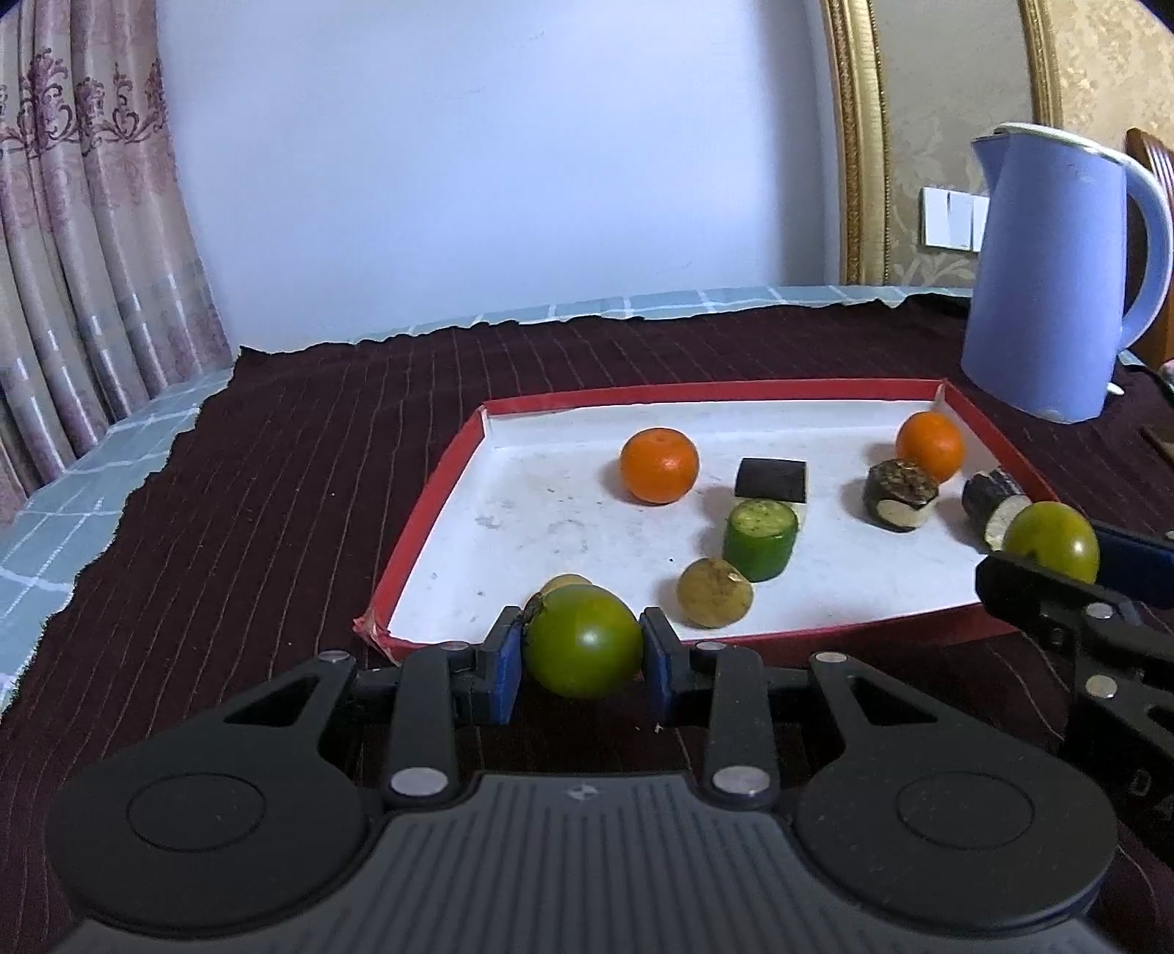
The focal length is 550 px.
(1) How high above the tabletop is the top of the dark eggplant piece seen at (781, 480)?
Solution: 0.035 metres
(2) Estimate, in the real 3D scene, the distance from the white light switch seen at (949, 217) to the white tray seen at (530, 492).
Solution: 0.755 metres
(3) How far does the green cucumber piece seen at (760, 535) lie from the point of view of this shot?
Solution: 0.225 metres
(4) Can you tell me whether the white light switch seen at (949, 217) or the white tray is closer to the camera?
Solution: the white tray
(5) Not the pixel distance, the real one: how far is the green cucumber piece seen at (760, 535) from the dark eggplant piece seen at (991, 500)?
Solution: 0.127 metres
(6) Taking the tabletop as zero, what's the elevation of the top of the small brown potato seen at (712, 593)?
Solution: 0.027 metres
